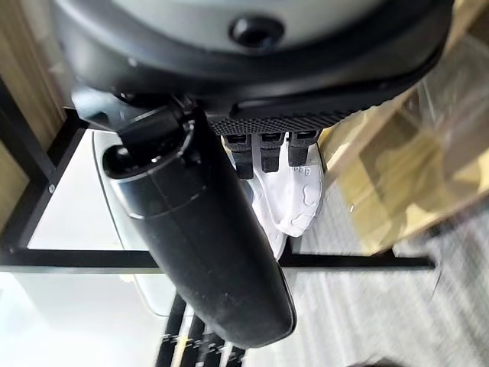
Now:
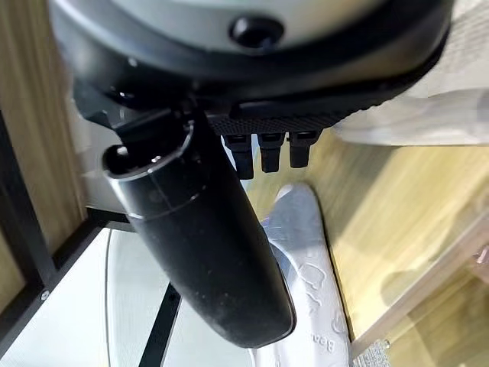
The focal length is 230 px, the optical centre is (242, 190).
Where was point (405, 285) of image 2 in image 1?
hidden
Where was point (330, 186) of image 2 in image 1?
hidden
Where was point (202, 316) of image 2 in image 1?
on the gripper
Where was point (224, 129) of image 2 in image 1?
on the gripper
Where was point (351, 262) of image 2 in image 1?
hidden
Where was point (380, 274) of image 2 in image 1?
hidden
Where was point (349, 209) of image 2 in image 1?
hidden
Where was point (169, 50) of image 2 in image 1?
on the gripper
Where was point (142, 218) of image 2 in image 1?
on the gripper
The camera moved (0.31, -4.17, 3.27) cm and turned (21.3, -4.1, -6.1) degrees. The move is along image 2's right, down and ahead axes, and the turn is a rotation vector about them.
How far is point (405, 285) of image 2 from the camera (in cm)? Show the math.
Match in image 1: hidden, so can't triangulate
Depth ≈ 13.2 cm
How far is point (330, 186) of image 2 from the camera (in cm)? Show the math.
Match in image 1: hidden, so can't triangulate
Depth ≈ 22.8 cm
